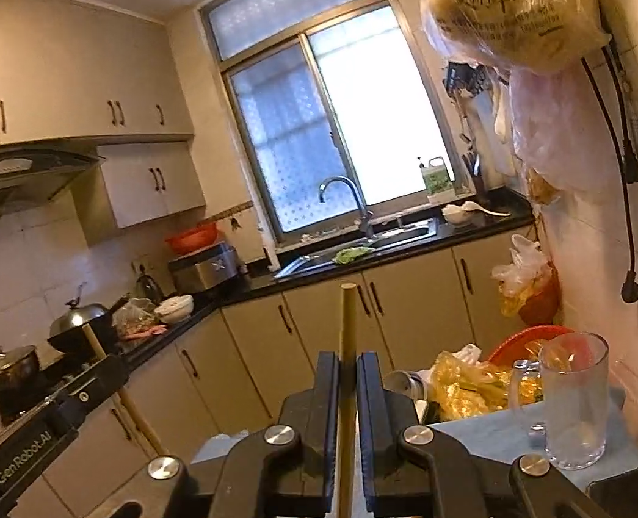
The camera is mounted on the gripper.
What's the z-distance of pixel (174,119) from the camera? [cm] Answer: 201.5 centimeters.
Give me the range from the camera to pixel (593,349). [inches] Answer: 12.3 inches.
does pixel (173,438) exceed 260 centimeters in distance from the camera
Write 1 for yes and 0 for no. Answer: 0
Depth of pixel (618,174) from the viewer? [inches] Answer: 16.4 inches.
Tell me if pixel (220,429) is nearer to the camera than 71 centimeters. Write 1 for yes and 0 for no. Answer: 0
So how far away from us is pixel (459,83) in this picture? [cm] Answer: 139.7 centimeters.
